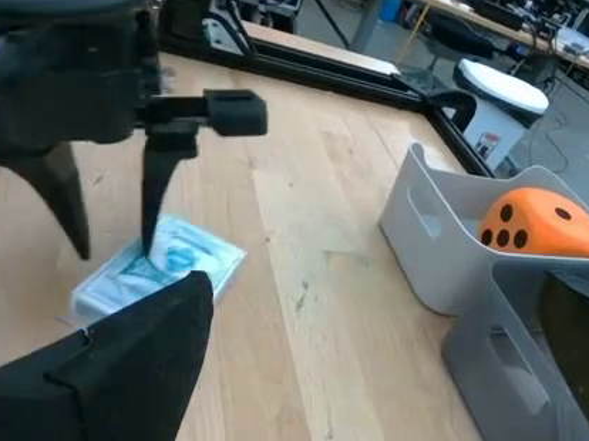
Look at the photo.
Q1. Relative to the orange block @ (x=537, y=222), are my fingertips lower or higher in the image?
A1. Lower.

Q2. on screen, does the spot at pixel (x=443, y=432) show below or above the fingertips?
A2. Below.

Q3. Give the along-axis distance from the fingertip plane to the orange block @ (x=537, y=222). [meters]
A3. 0.264 meters.

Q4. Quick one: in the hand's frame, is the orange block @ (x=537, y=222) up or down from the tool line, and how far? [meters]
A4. Down: 0.091 meters.

